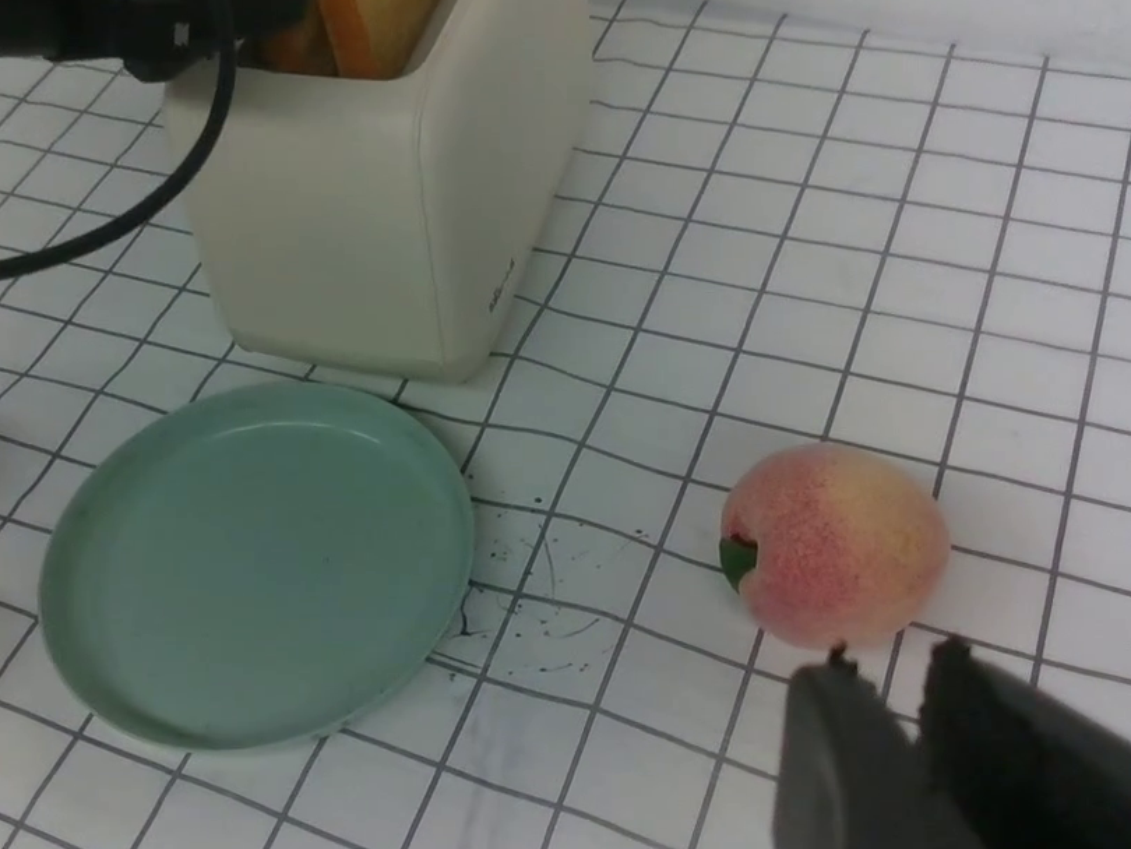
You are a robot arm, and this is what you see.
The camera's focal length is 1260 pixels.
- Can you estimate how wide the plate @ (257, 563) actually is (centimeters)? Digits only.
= 18.7
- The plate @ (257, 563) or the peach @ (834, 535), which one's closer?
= peach
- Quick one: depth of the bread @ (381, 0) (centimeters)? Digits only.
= 50.1
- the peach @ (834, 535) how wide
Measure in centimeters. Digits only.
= 7.7
